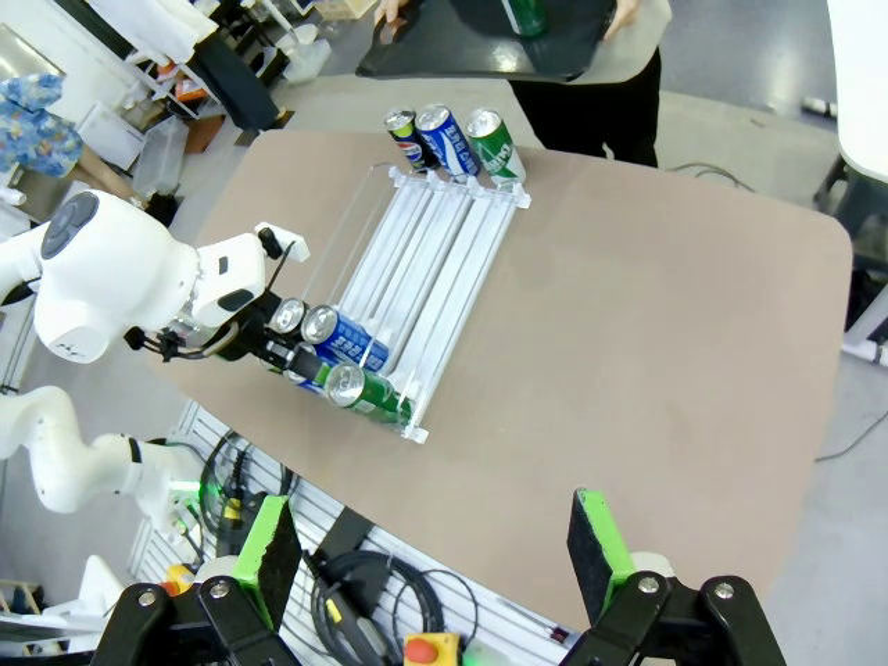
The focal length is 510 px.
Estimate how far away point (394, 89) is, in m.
2.313
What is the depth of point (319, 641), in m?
0.756
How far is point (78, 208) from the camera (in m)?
0.321
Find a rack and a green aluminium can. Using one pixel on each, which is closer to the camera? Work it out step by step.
Rack: pixel (411, 264), depth ≈ 74.4 cm
Green aluminium can: pixel (355, 389), depth ≈ 54.7 cm
Comparison: 54.7 < 74.4
Answer: green aluminium can
